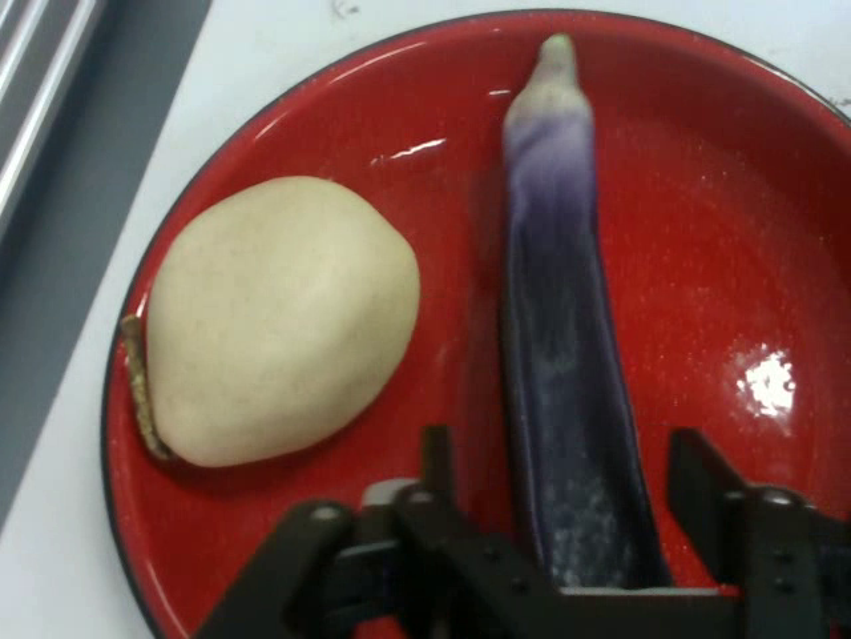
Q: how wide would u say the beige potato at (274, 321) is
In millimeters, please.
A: 86 mm.
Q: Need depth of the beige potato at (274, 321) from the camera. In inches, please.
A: 8.1 in.
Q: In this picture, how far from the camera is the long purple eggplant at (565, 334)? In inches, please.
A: 8.8 in.
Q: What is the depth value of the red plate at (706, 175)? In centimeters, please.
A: 26.4 cm.
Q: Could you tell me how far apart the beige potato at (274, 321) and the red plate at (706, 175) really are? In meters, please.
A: 0.150 m.
